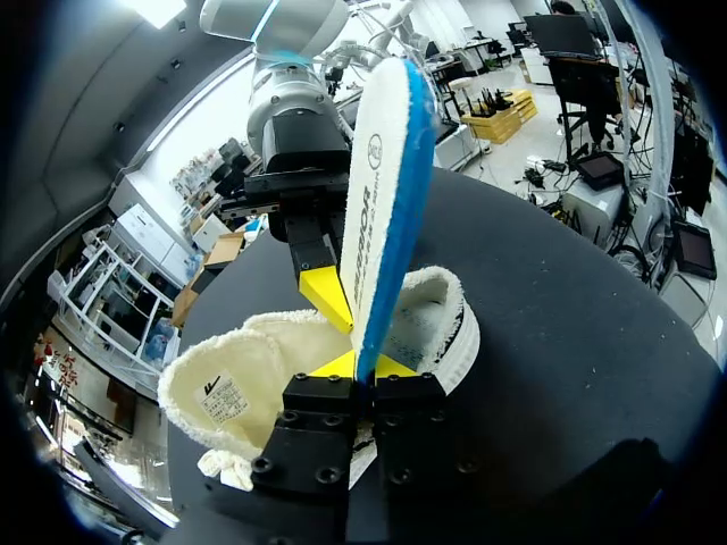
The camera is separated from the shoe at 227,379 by 0.114 meters.
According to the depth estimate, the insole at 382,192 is 0.065 meters from the camera.
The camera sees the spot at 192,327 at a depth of 0.459 meters.
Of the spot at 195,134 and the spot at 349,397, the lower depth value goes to the spot at 349,397.
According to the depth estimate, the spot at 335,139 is 0.163 meters from the camera.
